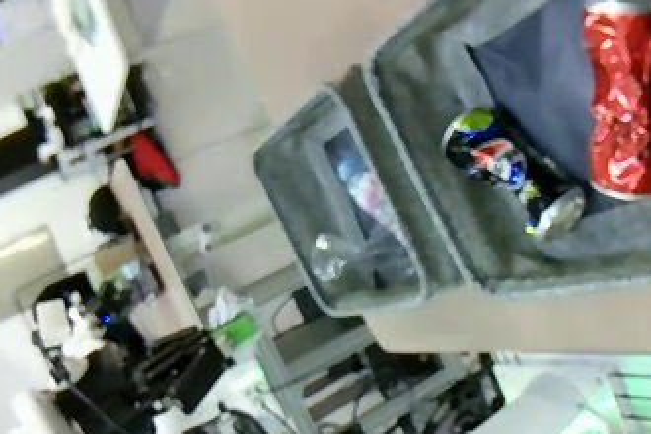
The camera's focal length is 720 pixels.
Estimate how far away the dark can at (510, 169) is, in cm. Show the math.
Real size ~ 12.0 cm
Endpoints: (456, 120), (573, 225)
Apparent size = sqrt((573 - 456)**2 + (225 - 120)**2) = 157 px
Distance = focal length * real size / apparent size = 720 * 12.0 / 157 = 55.0 cm
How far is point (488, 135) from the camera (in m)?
0.54
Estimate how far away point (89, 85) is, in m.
2.04
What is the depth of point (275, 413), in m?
2.23
